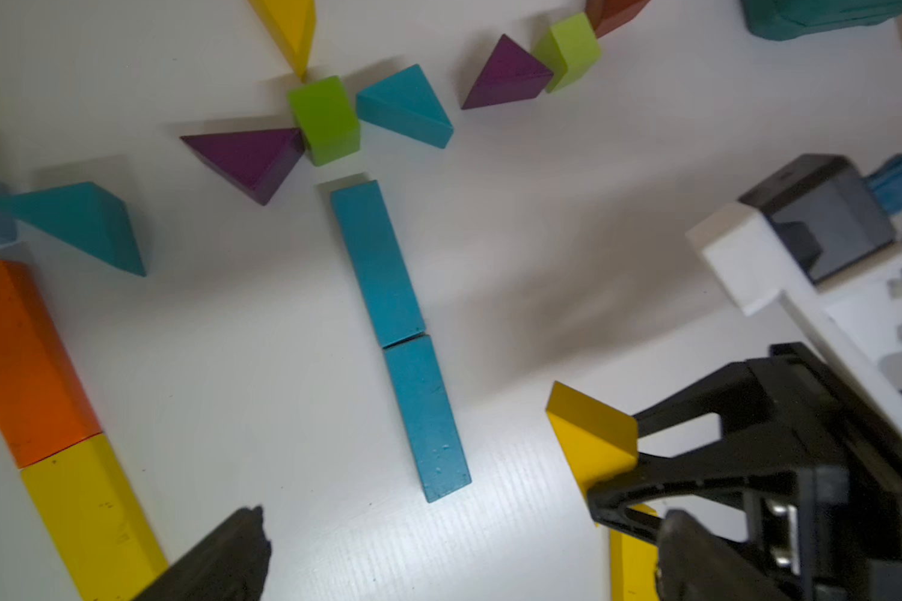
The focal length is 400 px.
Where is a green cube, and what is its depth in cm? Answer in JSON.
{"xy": [323, 117], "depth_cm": 21.9}
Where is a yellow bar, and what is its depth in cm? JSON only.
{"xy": [85, 523], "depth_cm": 19.3}
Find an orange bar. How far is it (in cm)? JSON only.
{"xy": [12, 362], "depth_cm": 19.0}
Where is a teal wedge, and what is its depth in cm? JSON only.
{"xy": [406, 105], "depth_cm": 23.2}
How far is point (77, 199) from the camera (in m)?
0.187
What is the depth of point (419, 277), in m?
0.258
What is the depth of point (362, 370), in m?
0.245
